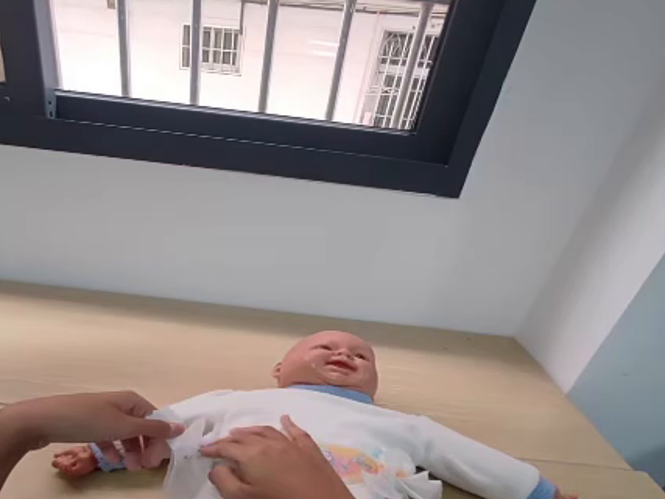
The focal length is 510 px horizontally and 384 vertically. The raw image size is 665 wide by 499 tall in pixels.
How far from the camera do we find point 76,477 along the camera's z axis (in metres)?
0.385

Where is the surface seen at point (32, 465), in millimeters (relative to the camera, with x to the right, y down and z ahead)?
(-275, 258, 400)

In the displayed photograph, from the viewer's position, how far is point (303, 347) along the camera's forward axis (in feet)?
1.762

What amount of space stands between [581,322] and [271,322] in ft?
1.465

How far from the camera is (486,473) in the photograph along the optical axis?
17.03 inches

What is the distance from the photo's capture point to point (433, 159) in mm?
807

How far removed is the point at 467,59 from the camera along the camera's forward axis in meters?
0.765

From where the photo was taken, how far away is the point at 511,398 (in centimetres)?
68.4

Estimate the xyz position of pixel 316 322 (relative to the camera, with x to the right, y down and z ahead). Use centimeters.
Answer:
(-2.7, 15.9, 82.1)

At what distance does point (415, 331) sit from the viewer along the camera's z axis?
2.977 feet

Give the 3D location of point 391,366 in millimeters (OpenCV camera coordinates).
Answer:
(89, 232, 743)

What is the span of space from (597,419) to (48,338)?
0.794m

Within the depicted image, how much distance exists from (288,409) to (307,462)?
4.57 inches

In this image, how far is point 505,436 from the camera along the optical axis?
1.872 feet

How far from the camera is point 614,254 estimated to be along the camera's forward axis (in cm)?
72.6
